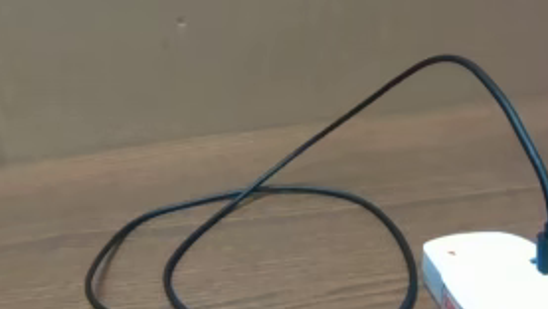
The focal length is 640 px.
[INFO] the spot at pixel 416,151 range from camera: 23 in.
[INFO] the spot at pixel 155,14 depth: 23 in.
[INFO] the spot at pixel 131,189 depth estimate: 21 in.
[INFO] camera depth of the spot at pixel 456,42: 26 in.
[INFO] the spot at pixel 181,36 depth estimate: 24 in.
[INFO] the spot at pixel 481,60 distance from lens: 26 in.
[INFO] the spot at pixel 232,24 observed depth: 24 in.
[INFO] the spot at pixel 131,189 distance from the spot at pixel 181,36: 6 in.
